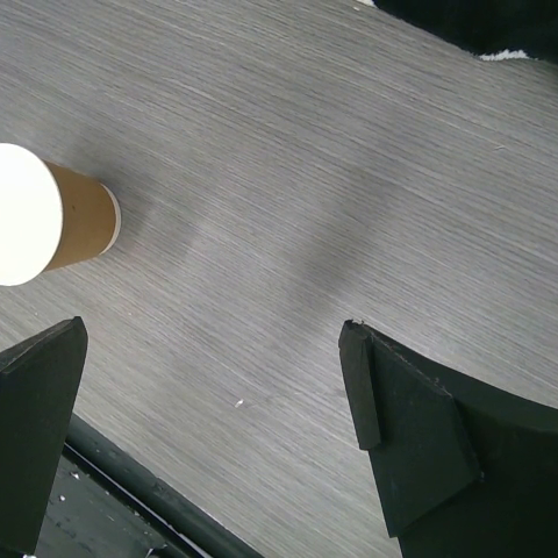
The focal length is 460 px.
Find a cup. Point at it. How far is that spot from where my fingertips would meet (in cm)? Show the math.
Where the fingertips would meet: at (212, 333), depth: about 14.9 cm
Cup: at (27, 217), depth: about 27.7 cm
Forward = object depth - fingertip depth = 27.7 - 14.9 = 12.8 cm
Right of the fingertips: about -11.6 cm
Down from the fingertips: about -5.5 cm
Distance = sqrt(forward^2 + right^2 + down^2) = sqrt(12.8^2 + (-11.6)^2 + (-5.5)^2) = 18.1 cm
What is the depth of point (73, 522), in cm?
40.0
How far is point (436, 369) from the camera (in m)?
0.10
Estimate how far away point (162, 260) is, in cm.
35.1
